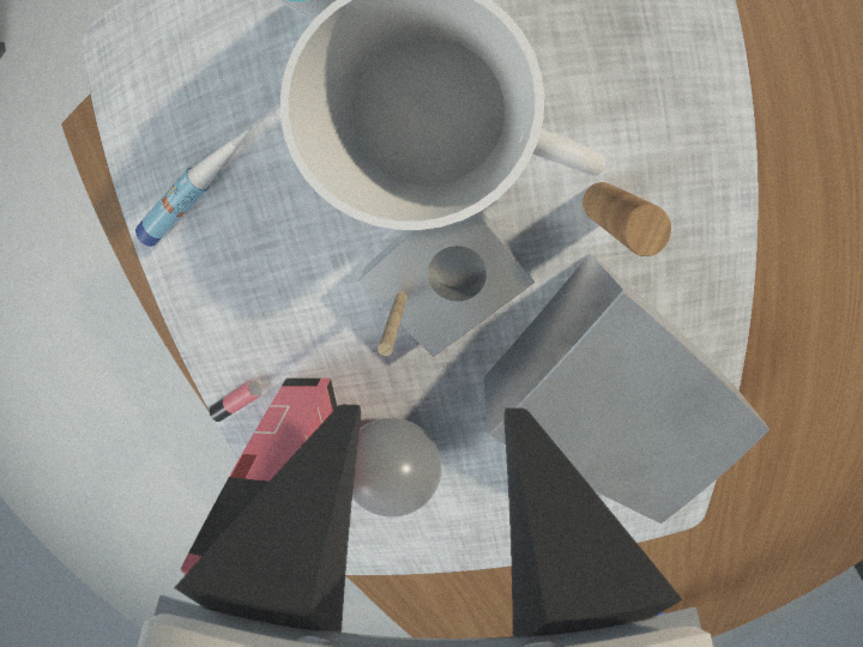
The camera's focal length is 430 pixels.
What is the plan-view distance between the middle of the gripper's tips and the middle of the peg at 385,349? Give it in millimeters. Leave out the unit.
27
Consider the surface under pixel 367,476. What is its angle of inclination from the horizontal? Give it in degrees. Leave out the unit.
38
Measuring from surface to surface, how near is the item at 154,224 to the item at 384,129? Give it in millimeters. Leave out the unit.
55
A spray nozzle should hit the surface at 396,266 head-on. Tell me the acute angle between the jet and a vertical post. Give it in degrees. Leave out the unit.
0
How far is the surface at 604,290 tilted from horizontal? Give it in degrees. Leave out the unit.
90
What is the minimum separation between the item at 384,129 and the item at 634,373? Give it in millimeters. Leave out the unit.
54
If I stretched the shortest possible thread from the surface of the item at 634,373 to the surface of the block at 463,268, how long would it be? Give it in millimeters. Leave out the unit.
25
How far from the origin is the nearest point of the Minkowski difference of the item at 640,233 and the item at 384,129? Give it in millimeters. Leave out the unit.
19
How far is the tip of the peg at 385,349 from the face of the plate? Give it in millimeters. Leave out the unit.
54
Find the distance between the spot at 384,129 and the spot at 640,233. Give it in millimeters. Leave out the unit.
136
